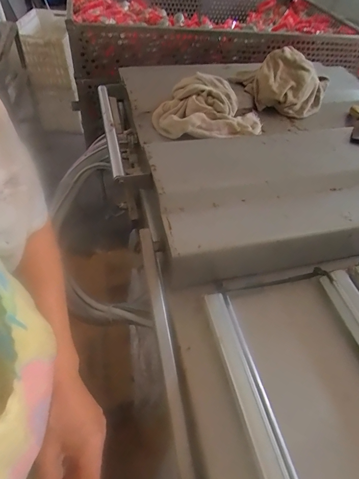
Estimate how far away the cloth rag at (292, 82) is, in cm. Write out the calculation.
Opposite edges: (264, 59), (317, 111)
Physical size ≈ 19.5 cm
Size in the image = √((317 - 264)² + (111 - 59)²) = 74 px
Focal length ≈ 310 px
Depth = focal length · physical size / size in the image = 310 · 19.5 / 74 = 81.7 cm
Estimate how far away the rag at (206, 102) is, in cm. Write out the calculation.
Opposite edges: (151, 120), (258, 117)
Physical size ≈ 24.9 cm
Size in the image = √((258 - 151)² + (120 - 117)²) = 107 px
Depth = focal length · physical size / size in the image = 310 · 24.9 / 107 = 72.1 cm
